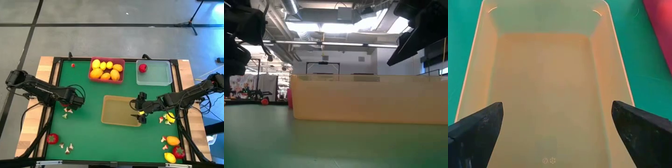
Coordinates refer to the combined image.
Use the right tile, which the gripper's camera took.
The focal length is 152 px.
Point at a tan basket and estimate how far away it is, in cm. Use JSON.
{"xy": [546, 88], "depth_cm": 23.9}
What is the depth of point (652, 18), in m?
0.30
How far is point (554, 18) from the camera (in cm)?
25.4
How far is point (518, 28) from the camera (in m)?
0.27
